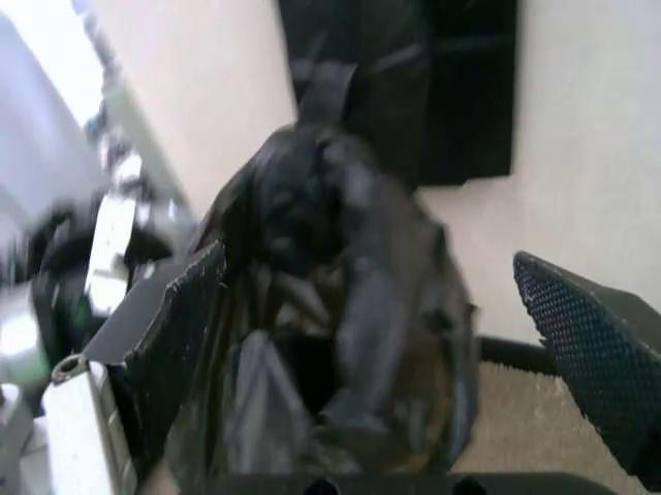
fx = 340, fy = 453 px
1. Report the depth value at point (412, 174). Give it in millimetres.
434 millimeters
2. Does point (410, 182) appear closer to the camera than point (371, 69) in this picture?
no
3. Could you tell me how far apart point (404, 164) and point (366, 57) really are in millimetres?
110 millimeters
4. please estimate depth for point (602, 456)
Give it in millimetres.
514 millimeters
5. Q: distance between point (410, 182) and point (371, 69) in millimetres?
120 millimeters
